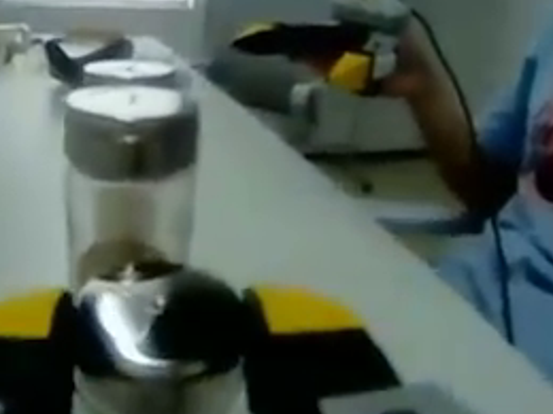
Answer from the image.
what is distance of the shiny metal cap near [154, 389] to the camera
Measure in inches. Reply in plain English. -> Its depth is about 3.8 in.
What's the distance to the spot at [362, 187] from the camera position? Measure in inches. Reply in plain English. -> Roughly 103.6 in.
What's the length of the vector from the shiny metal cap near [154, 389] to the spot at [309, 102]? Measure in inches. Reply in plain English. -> roughly 53.0 in
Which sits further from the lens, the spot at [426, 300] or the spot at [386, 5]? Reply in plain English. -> The spot at [386, 5] is farther.
